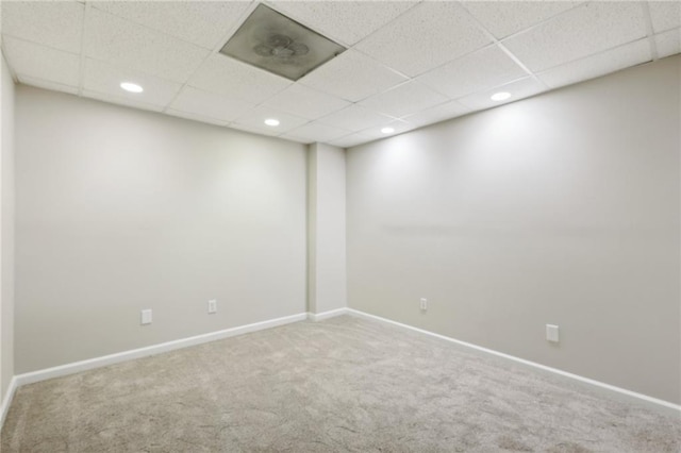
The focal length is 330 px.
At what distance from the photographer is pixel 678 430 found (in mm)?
2020

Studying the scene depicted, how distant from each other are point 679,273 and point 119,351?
14.7 ft

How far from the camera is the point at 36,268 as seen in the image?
2695mm

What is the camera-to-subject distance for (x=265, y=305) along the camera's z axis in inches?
162

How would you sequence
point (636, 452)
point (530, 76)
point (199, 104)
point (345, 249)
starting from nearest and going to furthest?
1. point (636, 452)
2. point (530, 76)
3. point (199, 104)
4. point (345, 249)

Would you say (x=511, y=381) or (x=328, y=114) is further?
(x=328, y=114)

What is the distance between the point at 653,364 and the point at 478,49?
8.06 feet

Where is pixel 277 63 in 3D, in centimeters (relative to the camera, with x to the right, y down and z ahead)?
(-44, -114, 230)

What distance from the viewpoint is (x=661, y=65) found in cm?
224

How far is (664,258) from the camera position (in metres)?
2.23

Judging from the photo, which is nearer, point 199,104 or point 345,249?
point 199,104

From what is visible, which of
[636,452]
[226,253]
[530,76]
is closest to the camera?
[636,452]

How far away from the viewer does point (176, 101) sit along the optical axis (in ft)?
9.78

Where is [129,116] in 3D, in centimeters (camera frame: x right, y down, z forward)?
(-202, -105, 314)

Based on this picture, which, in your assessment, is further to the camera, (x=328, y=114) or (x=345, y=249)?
(x=345, y=249)

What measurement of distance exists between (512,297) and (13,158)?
4.28 meters

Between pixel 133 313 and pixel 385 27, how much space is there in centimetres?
324

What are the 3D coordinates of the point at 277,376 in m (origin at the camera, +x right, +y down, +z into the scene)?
(-0.53, 1.26, 2.76)

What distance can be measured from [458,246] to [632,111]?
1.72 metres

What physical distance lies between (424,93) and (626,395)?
274cm

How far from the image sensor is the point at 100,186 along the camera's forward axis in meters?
2.98

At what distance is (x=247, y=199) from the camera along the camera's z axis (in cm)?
396

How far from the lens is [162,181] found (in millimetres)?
3334
